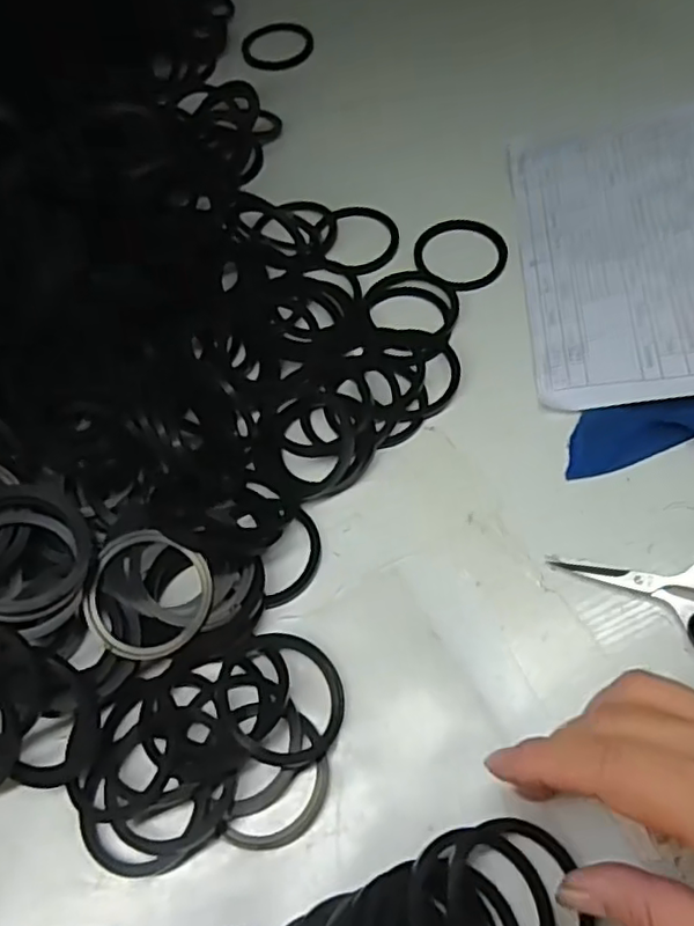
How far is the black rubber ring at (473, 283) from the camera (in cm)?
42.9
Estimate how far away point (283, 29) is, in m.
0.546
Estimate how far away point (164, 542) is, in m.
0.308
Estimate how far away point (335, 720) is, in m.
0.298
